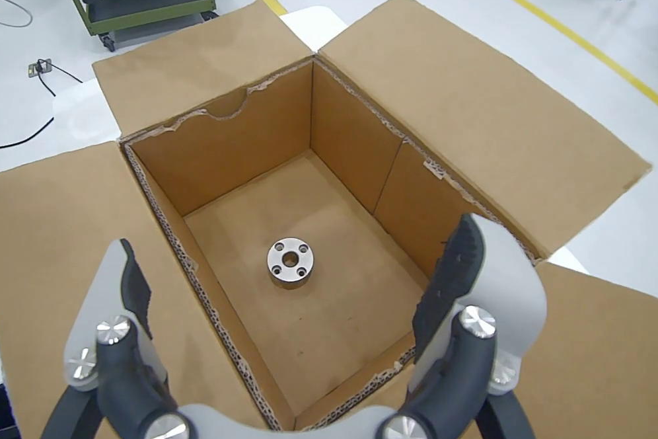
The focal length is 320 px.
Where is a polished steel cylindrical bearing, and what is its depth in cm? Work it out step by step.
Location: (291, 256)
Opposite edges: (290, 237), (290, 287)
Span in pixels = 287 − 237 = 50 px
Physical span ≈ 6.0 cm
Depth = focal length × physical span / span in pixels = 320 × 6.0 / 50 = 38.4 cm
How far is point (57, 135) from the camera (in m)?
0.513
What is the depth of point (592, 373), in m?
0.152
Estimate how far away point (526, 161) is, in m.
0.252
